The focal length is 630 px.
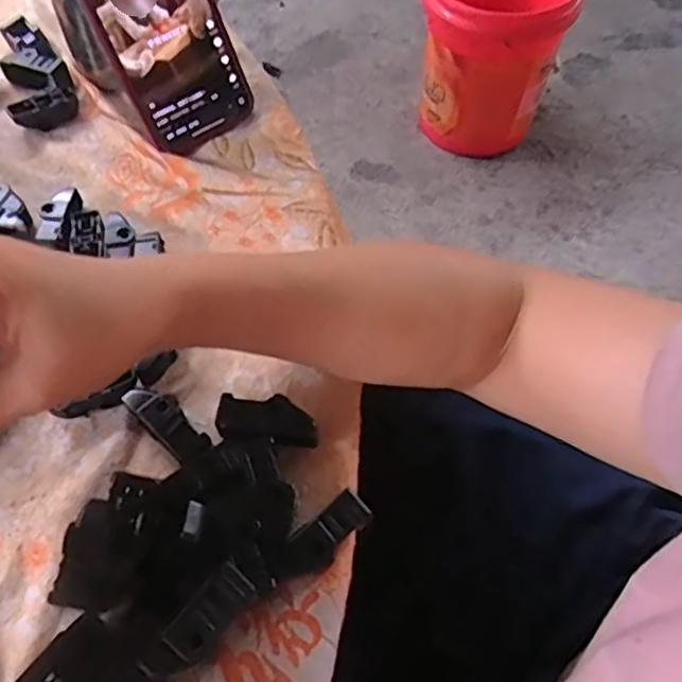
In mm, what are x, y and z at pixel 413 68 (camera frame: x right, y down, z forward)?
(150, -577, 1331)

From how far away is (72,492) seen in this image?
299 mm

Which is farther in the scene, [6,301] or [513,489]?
[513,489]

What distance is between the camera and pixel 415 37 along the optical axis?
1.325 metres

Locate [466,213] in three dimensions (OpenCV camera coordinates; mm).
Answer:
(251, -259, 1295)

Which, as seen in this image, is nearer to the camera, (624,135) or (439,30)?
(439,30)

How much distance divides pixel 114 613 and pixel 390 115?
1.250 metres

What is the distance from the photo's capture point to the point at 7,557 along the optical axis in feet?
0.941

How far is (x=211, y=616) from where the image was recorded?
0.793 feet

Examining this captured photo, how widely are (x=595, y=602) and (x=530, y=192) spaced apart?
978 millimetres

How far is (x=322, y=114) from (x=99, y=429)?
1118 millimetres

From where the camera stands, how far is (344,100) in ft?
4.352

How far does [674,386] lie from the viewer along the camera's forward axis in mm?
287

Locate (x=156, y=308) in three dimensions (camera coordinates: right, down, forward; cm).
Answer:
(-7.3, -1.3, 24.1)

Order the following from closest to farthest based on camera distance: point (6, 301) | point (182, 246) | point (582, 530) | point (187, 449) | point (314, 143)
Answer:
1. point (6, 301)
2. point (187, 449)
3. point (182, 246)
4. point (582, 530)
5. point (314, 143)

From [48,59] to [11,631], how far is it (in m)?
0.357

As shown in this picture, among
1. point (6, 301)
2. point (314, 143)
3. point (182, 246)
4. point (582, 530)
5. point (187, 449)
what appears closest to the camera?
point (6, 301)

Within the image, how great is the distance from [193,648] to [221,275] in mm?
146

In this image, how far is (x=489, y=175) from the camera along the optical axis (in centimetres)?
131.9

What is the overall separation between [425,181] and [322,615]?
112.0 cm

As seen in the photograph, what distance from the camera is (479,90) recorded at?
1.136 meters

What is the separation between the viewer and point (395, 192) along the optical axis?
1274 mm

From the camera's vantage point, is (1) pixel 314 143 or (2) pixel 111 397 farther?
(1) pixel 314 143
